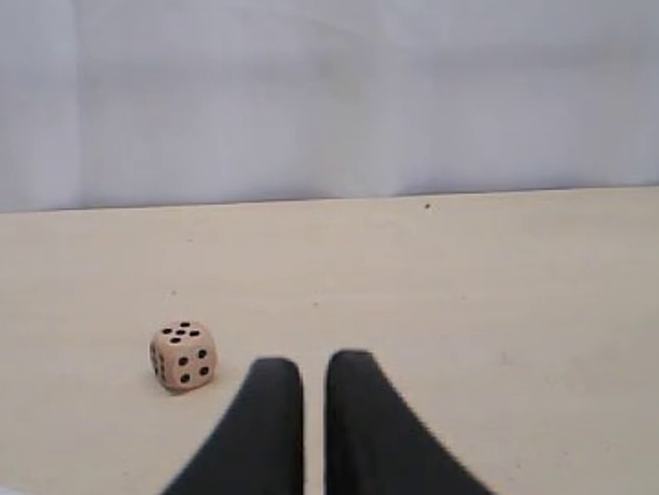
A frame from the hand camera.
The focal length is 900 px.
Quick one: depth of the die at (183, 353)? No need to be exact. 49 cm
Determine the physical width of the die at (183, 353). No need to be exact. 4 cm
